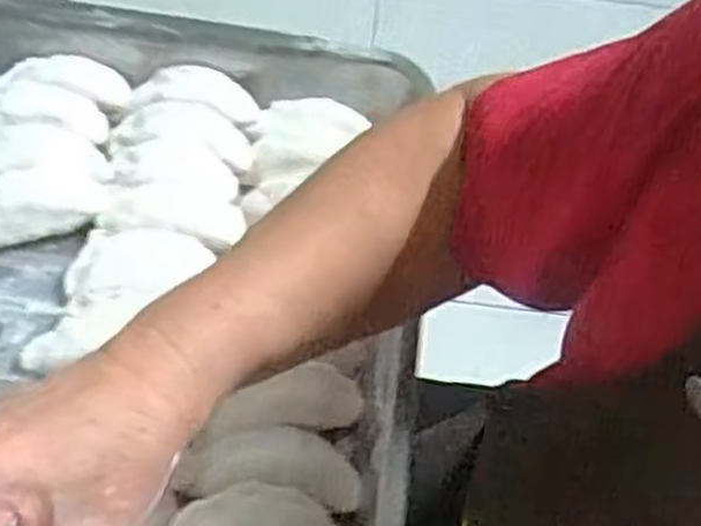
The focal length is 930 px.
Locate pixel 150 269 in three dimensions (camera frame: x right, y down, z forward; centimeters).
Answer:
(-11.4, 0.4, 52.5)

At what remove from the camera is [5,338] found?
524mm

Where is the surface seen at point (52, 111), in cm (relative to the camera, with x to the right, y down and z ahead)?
(-18.8, -9.6, 57.7)

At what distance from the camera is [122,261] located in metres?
0.526

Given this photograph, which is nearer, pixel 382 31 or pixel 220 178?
pixel 220 178

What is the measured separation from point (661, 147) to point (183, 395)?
18.5 centimetres

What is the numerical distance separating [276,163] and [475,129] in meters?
0.204

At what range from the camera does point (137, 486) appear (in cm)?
31.6

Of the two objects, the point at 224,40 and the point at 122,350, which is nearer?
the point at 122,350

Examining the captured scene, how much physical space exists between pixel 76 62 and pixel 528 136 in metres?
0.358

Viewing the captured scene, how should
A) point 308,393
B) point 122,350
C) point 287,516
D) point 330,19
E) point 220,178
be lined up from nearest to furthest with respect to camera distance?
1. point 122,350
2. point 287,516
3. point 308,393
4. point 220,178
5. point 330,19

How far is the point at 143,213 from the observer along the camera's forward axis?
1.797 feet

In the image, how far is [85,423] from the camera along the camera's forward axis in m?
0.314

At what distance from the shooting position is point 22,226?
543mm

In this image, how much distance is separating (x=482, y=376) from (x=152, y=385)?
33.2 cm

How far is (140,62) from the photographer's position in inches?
24.19

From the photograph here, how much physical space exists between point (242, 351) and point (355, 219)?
0.244ft

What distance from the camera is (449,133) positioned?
41.4 centimetres

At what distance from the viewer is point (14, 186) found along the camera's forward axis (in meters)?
0.541

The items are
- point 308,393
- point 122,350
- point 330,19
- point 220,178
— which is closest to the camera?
point 122,350

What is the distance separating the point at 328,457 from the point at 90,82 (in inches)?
11.57

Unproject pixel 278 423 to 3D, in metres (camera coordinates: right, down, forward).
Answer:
(-0.038, 0.086, 0.493)

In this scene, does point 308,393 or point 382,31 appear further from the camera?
point 382,31
